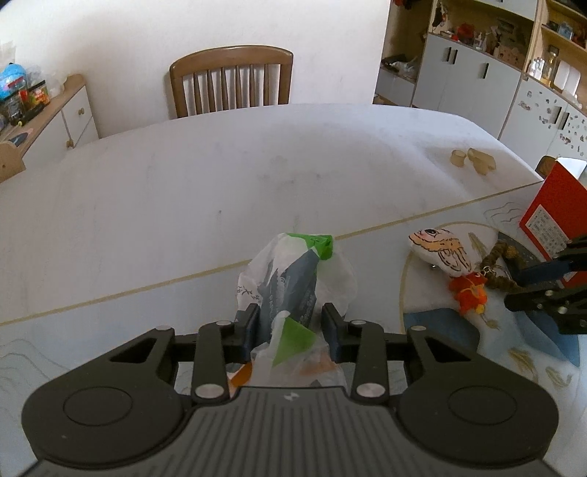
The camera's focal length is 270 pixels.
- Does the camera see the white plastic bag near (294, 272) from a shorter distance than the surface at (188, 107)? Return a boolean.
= true
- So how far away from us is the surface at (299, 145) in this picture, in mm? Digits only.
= 337
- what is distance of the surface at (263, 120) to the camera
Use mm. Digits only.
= 382
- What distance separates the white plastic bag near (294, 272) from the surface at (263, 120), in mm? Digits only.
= 325
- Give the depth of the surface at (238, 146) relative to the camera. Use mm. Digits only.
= 326
